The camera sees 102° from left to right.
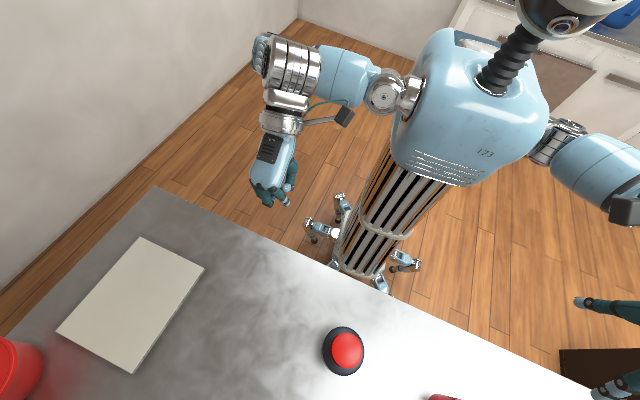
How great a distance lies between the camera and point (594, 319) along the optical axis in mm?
1752

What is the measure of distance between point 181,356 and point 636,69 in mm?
3284

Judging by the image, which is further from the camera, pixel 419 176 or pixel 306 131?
pixel 306 131

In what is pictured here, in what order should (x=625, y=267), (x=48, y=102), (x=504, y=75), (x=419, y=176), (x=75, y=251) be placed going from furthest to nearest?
1. (x=625, y=267)
2. (x=75, y=251)
3. (x=48, y=102)
4. (x=419, y=176)
5. (x=504, y=75)

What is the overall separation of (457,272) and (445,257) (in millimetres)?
120

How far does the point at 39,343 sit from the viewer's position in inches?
22.31

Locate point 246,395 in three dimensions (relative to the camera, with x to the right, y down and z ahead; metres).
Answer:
(-0.161, 0.428, 0.569)

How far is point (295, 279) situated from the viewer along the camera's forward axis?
0.71 metres

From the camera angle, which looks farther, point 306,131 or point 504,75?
point 306,131

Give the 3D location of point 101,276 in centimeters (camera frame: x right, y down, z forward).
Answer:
(-54.5, 19.1, 64.9)

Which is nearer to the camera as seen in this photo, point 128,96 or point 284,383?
point 284,383

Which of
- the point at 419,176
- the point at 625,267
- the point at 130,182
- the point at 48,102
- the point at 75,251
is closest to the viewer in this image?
the point at 419,176

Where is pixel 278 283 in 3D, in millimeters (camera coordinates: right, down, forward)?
(-111, 224, 698)

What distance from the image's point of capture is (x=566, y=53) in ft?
6.66

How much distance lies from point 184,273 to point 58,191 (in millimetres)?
1385

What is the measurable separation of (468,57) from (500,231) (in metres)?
1.85

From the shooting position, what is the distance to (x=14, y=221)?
1315 millimetres

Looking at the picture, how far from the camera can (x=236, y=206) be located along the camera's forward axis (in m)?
1.82

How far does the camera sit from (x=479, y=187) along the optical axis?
7.273ft

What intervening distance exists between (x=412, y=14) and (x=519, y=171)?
193.6cm

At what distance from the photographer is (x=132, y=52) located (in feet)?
4.98

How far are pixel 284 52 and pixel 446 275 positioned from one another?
1.84 m

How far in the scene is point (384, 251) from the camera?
1.20 meters
